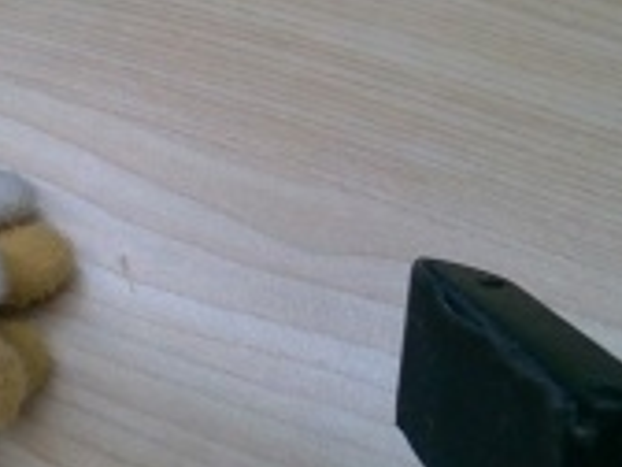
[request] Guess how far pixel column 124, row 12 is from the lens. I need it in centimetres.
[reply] 23cm or so.
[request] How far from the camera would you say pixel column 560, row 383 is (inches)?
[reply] The camera is 3in from pixel column 560, row 383.
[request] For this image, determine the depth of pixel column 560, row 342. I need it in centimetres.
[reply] Depth: 8cm.
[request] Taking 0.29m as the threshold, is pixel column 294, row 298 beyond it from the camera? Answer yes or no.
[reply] no
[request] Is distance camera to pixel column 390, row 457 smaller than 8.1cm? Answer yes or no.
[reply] no
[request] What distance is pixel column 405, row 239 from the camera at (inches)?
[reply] I'd say 8in.
